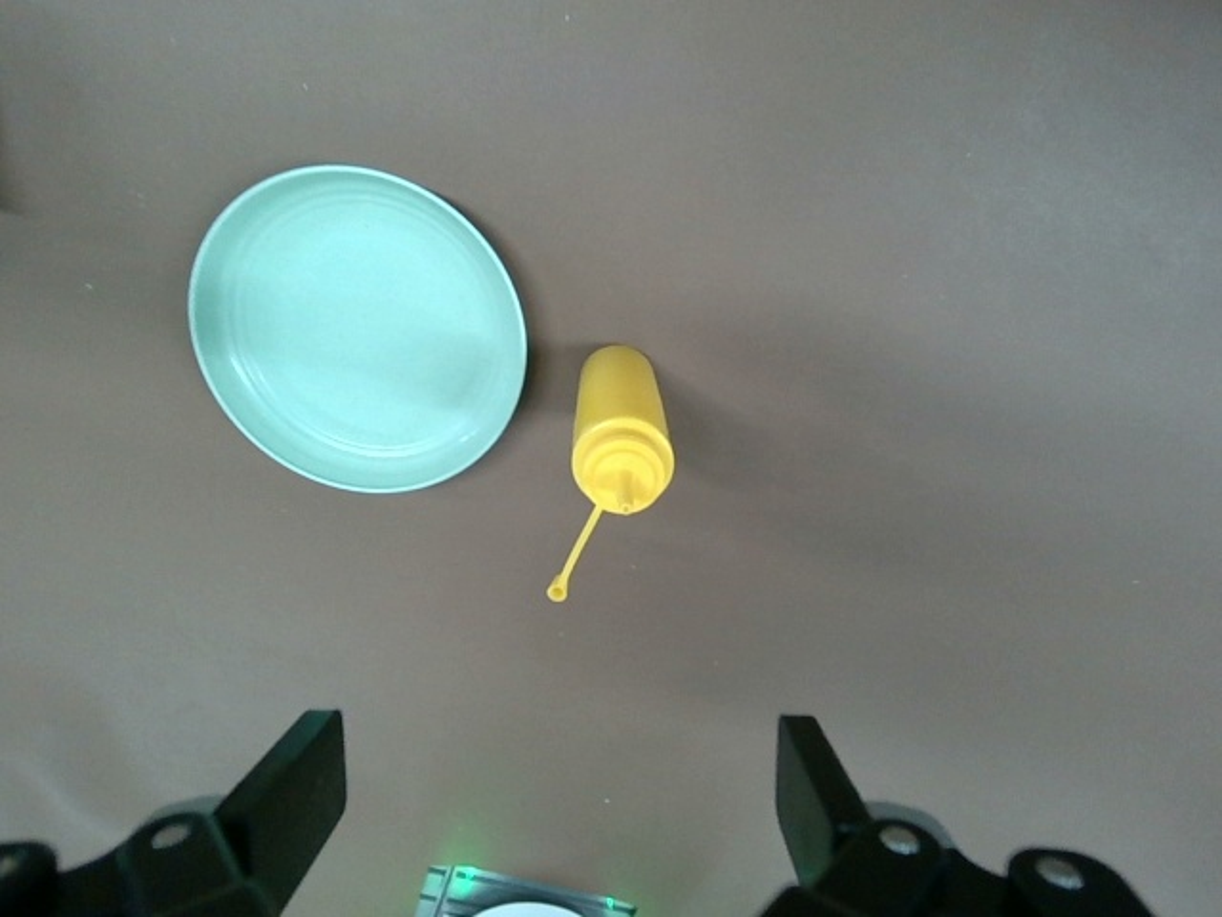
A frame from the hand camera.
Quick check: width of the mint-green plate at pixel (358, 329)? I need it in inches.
7.9 in
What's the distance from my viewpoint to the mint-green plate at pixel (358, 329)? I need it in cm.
45.7 cm
